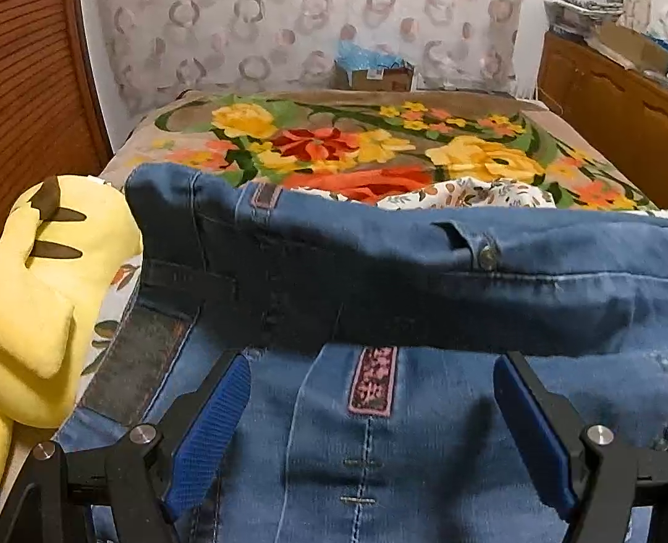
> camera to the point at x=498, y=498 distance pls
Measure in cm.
11.3 cm
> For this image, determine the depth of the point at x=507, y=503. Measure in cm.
11.1 cm
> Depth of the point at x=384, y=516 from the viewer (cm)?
11.5 cm
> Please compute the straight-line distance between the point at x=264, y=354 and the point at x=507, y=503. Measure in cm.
12.1 cm
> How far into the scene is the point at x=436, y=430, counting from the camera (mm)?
130 mm
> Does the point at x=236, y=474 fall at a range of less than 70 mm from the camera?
no
